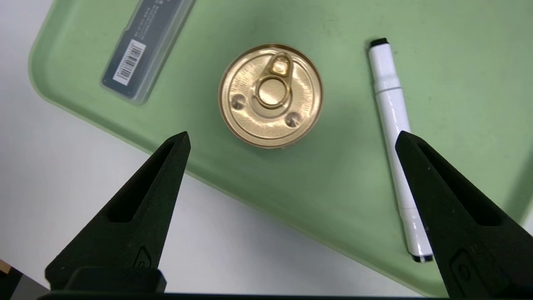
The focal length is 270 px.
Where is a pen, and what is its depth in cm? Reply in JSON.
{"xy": [393, 121], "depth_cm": 18.2}
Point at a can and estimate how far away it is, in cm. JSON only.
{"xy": [270, 95], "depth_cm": 16.9}
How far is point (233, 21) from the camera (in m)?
0.211
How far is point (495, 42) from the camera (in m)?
0.186
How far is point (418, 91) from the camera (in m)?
0.192
